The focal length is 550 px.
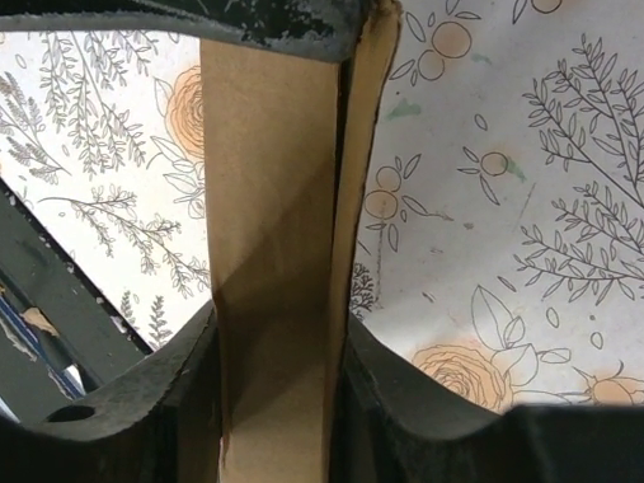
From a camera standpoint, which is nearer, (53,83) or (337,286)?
(337,286)

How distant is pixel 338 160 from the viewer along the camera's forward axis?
99 mm

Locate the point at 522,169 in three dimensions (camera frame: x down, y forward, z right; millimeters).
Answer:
(-24, 187, 66)

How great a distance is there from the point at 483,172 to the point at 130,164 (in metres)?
0.152

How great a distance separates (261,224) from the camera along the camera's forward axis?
106 mm

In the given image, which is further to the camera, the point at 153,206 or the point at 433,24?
the point at 153,206

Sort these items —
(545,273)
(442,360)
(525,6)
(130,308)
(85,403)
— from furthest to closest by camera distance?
(130,308), (442,360), (545,273), (525,6), (85,403)

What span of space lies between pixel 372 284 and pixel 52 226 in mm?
170

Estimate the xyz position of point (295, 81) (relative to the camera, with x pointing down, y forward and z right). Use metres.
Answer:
(-0.027, 0.093, -0.005)

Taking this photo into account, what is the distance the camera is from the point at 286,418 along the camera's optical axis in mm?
123

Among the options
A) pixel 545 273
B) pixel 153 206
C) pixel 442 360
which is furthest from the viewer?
pixel 153 206

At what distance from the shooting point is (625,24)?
0.166 meters

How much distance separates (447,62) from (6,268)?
0.257 meters

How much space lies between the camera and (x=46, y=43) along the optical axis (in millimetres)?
243

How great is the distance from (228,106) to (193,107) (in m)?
0.137

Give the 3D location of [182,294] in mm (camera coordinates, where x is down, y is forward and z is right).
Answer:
(25, 255, -66)

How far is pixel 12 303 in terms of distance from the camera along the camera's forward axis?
30.2 cm

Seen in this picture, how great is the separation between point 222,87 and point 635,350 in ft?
0.547

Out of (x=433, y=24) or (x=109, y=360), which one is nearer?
(x=433, y=24)

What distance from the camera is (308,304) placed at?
4.39 inches

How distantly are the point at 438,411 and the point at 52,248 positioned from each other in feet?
0.847

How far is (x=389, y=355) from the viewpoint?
101mm

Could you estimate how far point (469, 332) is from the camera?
8.24 inches
